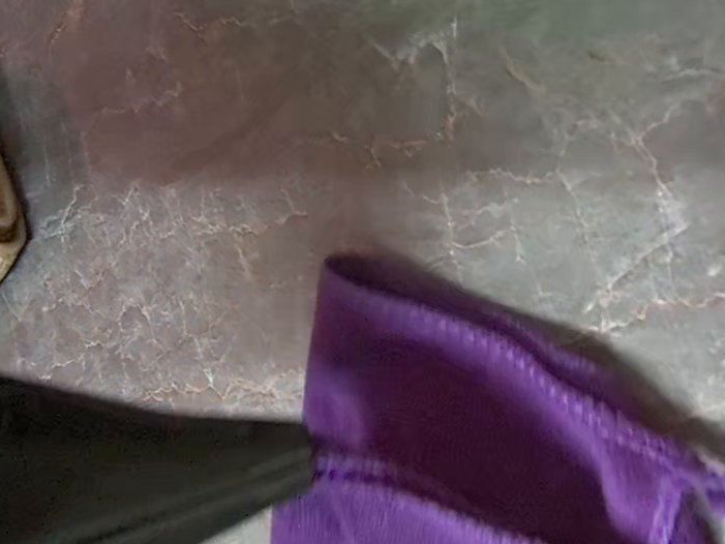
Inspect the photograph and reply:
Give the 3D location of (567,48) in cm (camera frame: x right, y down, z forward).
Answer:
(5.4, -5.7, 18.1)

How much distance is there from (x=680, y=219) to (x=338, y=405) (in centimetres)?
12.8

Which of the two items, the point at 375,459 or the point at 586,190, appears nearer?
the point at 586,190

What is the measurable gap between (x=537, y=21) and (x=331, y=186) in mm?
93

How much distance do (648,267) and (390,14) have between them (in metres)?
0.12

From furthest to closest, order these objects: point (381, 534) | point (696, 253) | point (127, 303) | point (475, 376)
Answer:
1. point (127, 303)
2. point (381, 534)
3. point (475, 376)
4. point (696, 253)

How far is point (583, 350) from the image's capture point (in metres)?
0.18

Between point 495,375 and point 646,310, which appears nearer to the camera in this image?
point 646,310

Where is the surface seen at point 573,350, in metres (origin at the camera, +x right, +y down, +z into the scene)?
(0.057, 0.020, 0.183)

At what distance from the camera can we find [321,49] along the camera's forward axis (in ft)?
0.83

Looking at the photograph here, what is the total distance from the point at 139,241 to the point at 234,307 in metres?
0.07

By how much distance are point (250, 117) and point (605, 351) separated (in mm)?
163

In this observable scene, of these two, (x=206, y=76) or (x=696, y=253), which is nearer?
(x=696, y=253)

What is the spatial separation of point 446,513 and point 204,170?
16.4 centimetres

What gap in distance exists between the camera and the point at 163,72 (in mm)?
321

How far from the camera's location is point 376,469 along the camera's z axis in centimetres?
22.6

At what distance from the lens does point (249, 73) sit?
28.1 cm

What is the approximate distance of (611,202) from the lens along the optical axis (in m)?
0.17

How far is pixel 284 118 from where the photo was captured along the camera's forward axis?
0.27 m

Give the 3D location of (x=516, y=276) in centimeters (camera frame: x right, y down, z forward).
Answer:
(4.4, 0.1, 19.6)

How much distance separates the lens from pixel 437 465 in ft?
0.70

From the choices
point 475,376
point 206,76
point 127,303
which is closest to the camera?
point 475,376

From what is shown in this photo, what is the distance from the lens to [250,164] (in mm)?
283
